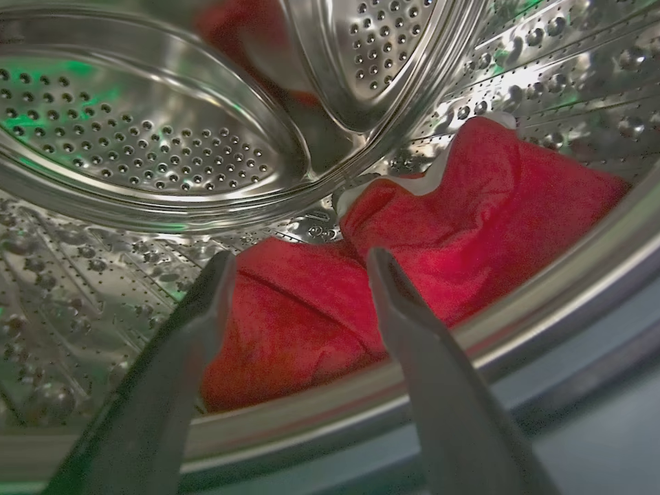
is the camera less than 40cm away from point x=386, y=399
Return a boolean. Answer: True
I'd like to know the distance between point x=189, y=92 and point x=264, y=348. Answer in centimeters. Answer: 25.9
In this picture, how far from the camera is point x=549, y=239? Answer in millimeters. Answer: 200
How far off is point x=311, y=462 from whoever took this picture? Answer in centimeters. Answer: 14.6
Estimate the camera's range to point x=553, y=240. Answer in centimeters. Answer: 19.7
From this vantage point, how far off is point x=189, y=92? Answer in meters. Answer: 0.315
